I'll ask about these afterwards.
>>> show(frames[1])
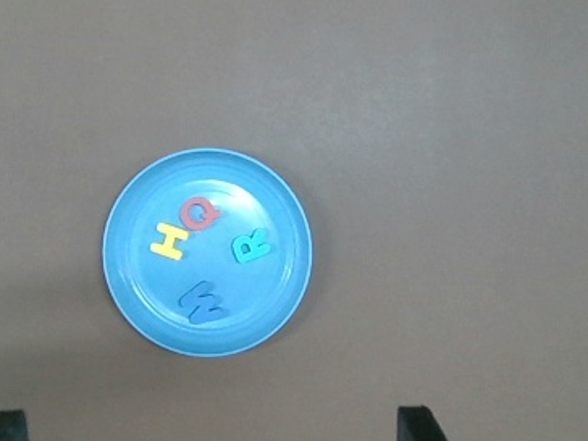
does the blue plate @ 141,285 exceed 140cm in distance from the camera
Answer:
Nope.
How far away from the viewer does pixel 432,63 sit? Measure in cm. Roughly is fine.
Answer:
62cm.
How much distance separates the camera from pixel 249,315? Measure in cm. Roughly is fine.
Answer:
61cm.
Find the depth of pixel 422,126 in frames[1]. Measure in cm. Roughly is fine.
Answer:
62cm.
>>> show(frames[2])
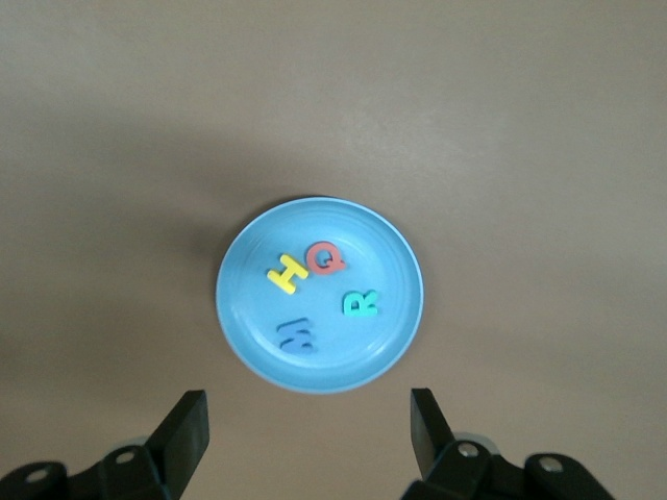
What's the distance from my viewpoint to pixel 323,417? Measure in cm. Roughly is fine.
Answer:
44cm.
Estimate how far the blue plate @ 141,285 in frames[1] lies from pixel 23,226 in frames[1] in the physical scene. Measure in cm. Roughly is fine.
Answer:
13cm.
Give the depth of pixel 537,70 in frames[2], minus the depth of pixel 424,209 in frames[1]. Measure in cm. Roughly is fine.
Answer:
-26cm.
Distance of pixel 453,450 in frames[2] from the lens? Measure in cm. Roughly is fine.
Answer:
11cm.
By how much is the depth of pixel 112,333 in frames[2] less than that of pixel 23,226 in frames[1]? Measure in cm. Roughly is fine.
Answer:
19cm.
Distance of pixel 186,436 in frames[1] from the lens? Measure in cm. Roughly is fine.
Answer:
62cm.
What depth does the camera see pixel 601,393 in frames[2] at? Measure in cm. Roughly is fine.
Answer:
44cm.
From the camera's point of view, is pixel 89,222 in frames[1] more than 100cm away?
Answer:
Nope.
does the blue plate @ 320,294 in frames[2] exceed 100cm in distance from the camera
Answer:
Nope.
